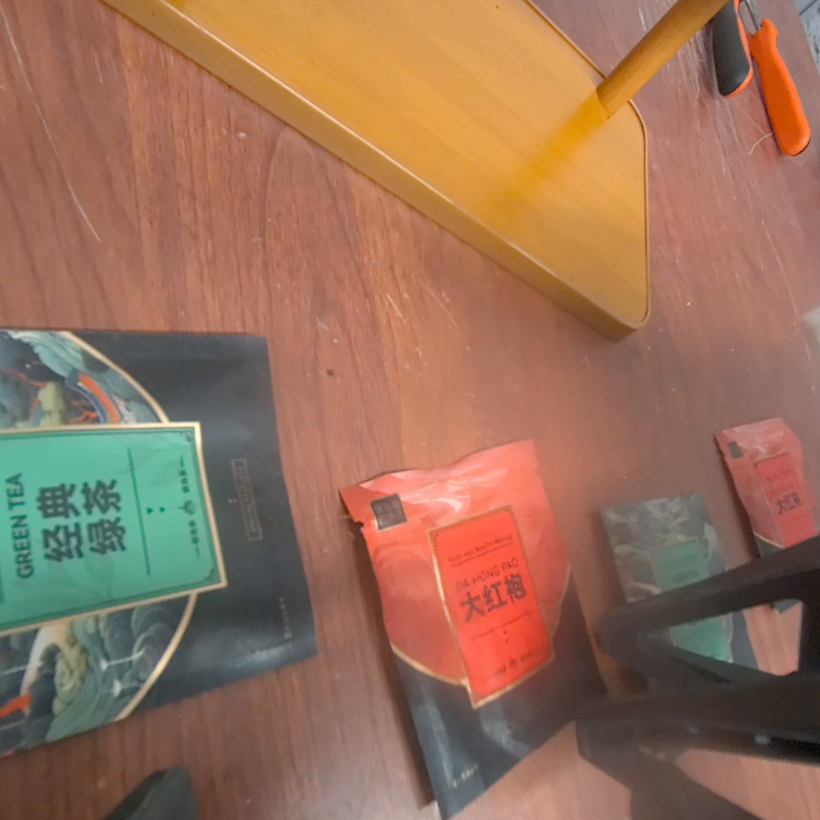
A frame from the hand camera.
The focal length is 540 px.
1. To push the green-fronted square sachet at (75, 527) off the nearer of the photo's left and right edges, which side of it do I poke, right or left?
right
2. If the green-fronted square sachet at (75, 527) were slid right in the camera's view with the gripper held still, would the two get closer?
yes
